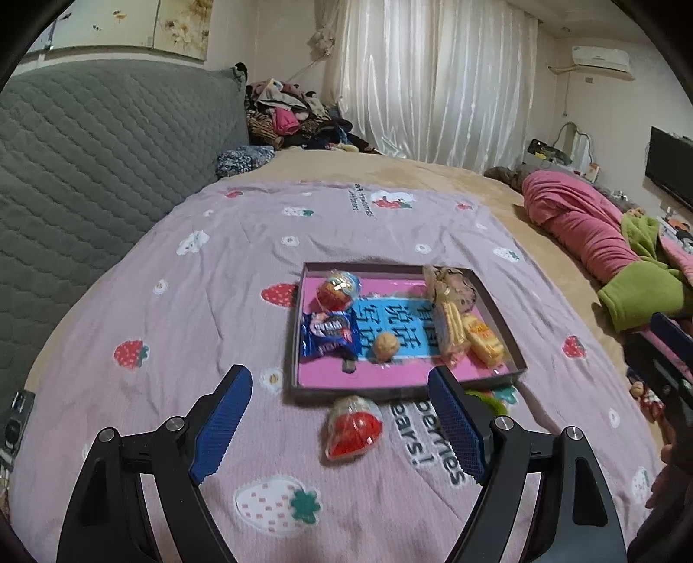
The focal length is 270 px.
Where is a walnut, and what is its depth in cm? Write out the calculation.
Pixel: (386, 345)
Edge pixels: (375, 359), (394, 335)
Size in the image = sqrt((394 - 375)^2 + (359 - 335)^2) = 31 px
True size ≈ 3.8 cm
Depth = focal length * true size / size in the image = 270 * 3.8 / 31 = 33.1 cm
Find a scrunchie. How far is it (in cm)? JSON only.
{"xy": [455, 284], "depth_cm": 40.3}
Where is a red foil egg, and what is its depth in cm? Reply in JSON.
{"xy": [353, 428], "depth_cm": 21.9}
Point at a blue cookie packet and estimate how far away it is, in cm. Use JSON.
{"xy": [330, 334], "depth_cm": 32.6}
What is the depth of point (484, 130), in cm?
212.8
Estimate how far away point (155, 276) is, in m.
0.41
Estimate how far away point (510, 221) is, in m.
0.79
